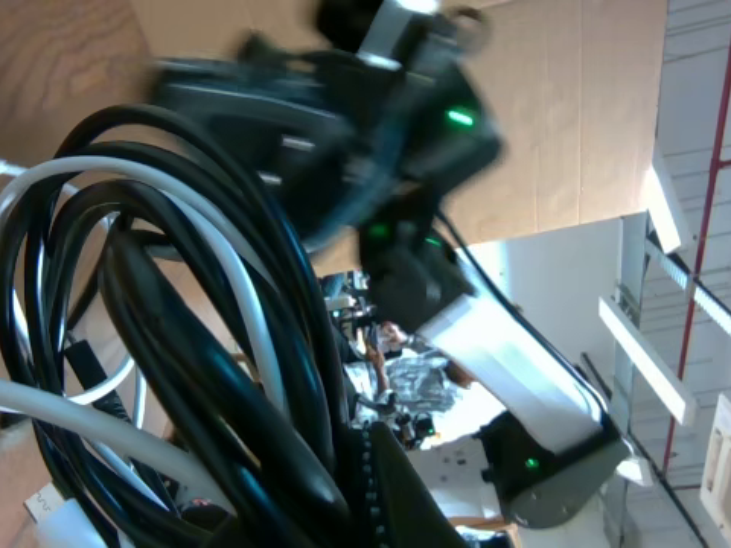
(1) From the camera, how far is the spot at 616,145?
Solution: 88.1 cm
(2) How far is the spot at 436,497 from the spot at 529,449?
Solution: 9.5 cm
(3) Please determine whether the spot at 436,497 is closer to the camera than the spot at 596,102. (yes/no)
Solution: yes
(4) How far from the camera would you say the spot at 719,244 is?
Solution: 350.2 cm
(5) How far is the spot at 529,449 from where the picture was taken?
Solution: 42.7 cm
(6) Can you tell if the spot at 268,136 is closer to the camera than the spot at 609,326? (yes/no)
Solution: yes
